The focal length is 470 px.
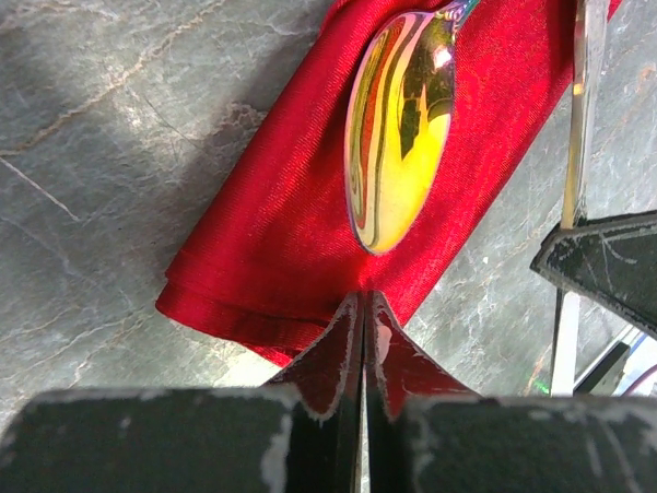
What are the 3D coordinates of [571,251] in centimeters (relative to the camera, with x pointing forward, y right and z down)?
(14.5, 7.8, 0.2)

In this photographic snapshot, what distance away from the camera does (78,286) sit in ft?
0.357

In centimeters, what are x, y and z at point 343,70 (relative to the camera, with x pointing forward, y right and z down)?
(10.9, 0.4, -4.1)

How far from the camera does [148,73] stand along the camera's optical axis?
99mm

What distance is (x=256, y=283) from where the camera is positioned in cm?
11.8

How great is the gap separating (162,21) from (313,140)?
0.039 metres

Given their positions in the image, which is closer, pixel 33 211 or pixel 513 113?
pixel 33 211

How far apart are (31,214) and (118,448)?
0.081 metres

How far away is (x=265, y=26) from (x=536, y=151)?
0.143m

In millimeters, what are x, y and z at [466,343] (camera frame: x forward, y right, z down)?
(237, 71, 50)

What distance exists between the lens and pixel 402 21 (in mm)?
113

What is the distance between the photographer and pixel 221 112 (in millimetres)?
111

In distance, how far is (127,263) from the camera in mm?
113

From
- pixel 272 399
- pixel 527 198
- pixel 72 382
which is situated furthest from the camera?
pixel 527 198

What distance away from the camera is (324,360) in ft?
0.300

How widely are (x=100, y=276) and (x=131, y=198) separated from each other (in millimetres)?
19

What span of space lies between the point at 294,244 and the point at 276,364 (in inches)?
1.79

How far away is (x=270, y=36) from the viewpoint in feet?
0.362

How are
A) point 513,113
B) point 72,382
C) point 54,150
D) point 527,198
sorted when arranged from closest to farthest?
1. point 54,150
2. point 72,382
3. point 513,113
4. point 527,198

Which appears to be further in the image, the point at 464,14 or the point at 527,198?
the point at 527,198

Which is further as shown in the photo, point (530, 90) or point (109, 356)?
point (530, 90)

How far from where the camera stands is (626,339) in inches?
18.01
